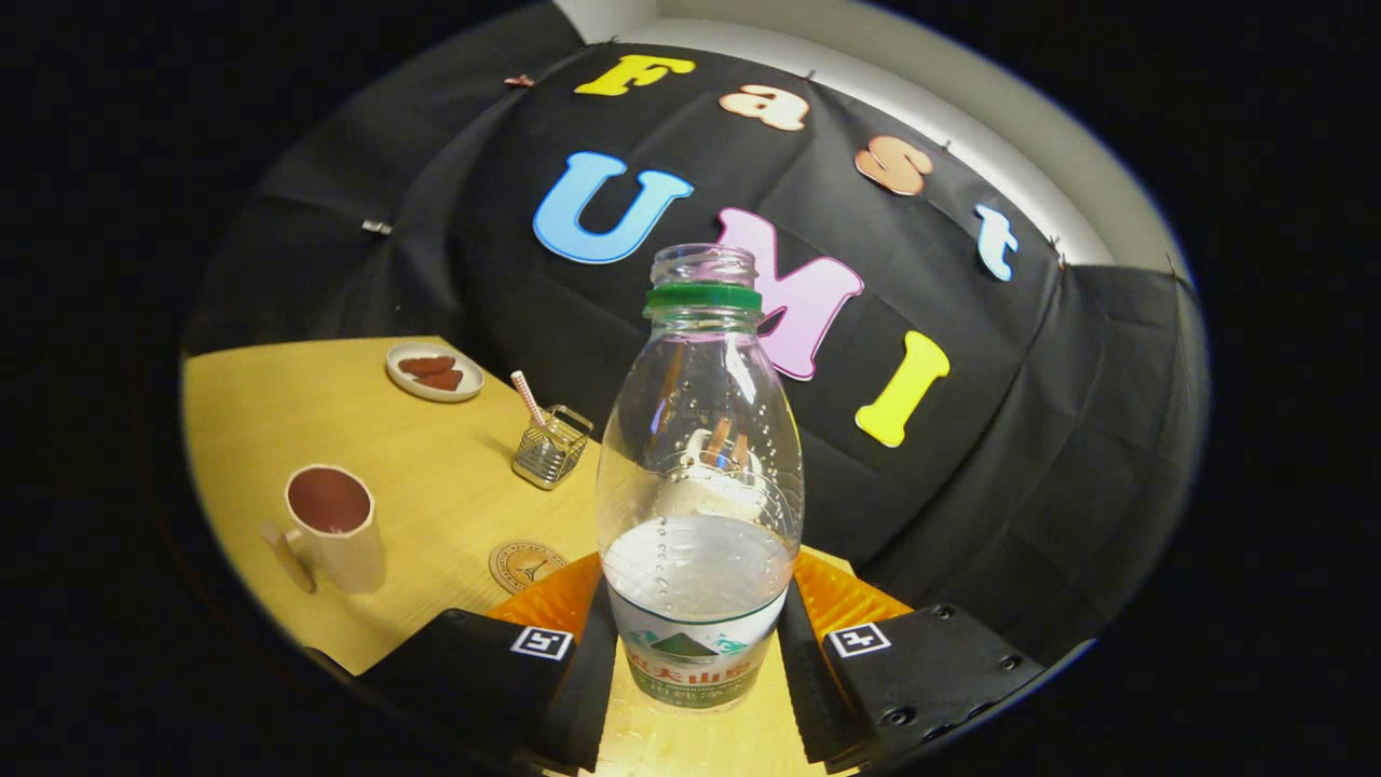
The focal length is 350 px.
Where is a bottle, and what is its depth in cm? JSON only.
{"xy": [702, 484], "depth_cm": 8.4}
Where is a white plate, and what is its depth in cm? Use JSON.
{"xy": [410, 349], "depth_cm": 55.9}
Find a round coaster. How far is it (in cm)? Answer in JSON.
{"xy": [524, 562], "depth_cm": 28.8}
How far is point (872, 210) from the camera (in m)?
0.632
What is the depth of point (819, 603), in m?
0.089
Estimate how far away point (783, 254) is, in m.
0.651
